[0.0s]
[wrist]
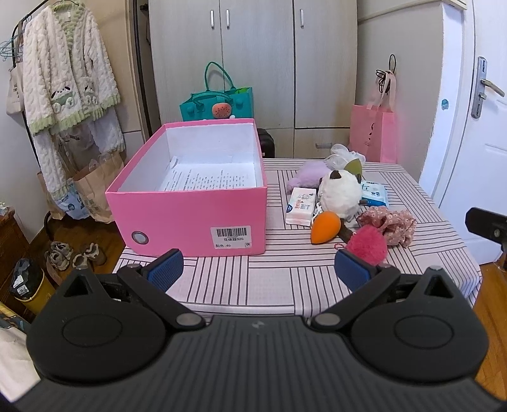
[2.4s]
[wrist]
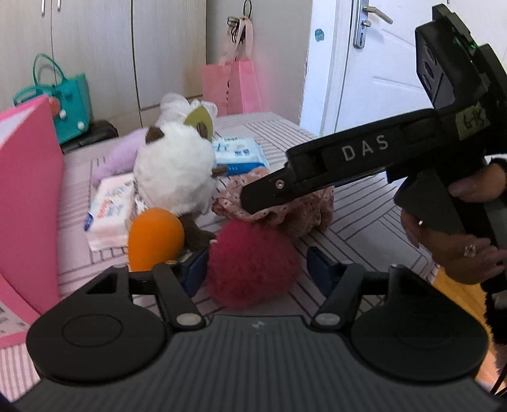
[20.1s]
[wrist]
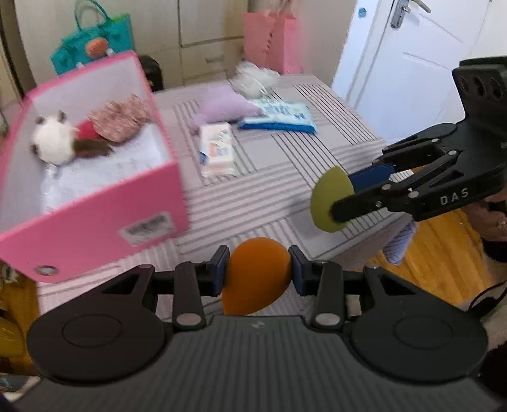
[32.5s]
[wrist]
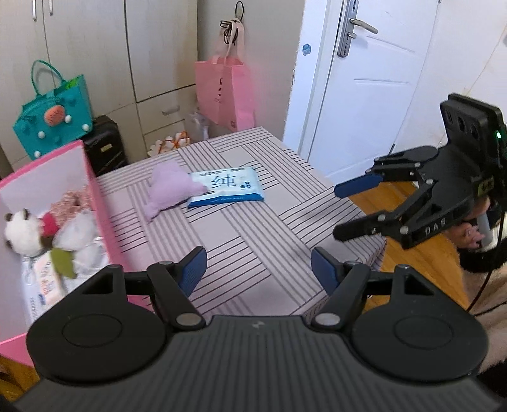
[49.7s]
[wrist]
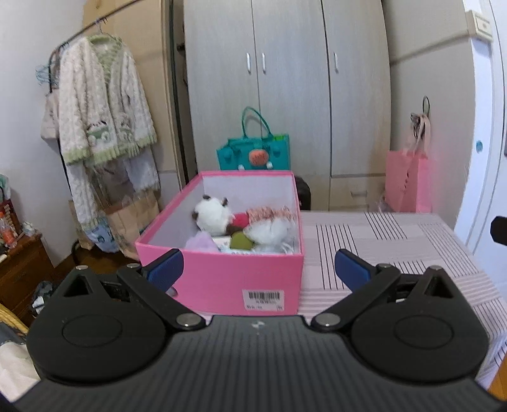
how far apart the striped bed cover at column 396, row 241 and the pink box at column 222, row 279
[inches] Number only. 14.2
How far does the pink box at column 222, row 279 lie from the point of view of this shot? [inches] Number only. 10.3
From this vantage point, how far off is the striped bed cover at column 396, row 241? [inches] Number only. 16.5
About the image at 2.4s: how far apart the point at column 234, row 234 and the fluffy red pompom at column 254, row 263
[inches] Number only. 0.9
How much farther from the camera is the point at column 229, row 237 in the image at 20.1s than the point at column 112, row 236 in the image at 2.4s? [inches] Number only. 3.6
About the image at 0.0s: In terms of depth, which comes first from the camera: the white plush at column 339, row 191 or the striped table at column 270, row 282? striped table
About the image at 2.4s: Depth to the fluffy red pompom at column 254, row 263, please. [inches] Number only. 5.0
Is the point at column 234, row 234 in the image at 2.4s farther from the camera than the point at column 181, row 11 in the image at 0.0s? nope
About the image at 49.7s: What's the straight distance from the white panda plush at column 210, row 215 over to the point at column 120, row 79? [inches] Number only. 40.4
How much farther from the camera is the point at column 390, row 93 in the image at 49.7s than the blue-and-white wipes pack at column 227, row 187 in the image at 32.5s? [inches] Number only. 24.8
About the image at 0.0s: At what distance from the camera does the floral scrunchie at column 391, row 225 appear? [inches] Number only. 11.4
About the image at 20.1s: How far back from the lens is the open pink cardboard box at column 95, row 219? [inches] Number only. 6.1
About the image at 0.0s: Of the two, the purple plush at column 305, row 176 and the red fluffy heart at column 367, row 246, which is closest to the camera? red fluffy heart
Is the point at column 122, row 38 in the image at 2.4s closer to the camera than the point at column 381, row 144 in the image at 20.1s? nope
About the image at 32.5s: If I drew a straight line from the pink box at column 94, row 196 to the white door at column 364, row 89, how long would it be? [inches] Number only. 37.8
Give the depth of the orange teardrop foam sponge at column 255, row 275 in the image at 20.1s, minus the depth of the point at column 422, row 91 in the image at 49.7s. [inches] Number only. -24.0
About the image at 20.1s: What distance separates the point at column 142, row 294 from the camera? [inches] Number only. 2.8
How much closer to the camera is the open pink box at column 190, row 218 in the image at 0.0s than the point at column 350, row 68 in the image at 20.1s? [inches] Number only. 14.6
